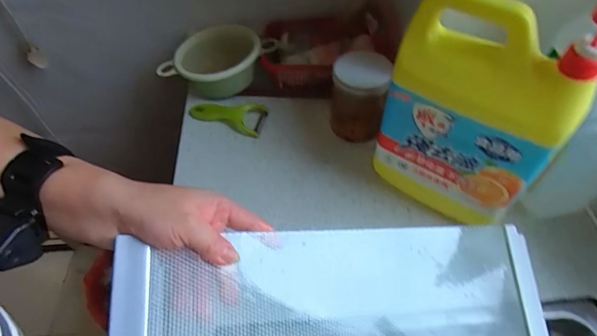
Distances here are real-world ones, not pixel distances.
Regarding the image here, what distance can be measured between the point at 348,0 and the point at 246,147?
0.346m

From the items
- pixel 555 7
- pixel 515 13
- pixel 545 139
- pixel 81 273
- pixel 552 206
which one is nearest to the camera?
pixel 515 13

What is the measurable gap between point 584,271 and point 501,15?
349 mm

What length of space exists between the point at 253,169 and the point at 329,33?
0.305 meters

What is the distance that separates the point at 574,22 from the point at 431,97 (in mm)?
185

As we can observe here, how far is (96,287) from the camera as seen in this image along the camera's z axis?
3.298 feet

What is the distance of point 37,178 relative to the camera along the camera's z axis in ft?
0.952

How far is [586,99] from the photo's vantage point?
0.322m

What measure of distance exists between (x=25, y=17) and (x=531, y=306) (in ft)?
2.783

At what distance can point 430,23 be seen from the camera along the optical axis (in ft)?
1.159

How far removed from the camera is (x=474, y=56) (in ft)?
1.138

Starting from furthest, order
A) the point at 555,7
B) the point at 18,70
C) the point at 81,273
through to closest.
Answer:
the point at 81,273, the point at 18,70, the point at 555,7

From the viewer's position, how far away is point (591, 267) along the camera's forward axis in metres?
0.464

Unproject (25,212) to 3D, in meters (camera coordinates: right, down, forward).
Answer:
(-0.209, 0.034, 0.286)

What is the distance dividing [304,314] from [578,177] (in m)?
0.366

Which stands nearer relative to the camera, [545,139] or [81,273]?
[545,139]

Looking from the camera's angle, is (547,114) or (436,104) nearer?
(547,114)

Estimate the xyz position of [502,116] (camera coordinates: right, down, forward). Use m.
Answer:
(0.190, -0.048, 0.350)

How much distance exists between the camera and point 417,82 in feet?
1.253

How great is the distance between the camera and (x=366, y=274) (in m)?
0.405

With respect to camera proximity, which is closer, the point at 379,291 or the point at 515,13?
the point at 515,13

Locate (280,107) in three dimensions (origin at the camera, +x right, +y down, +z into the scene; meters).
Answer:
(-0.030, -0.102, 0.635)

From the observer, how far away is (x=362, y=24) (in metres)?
0.647
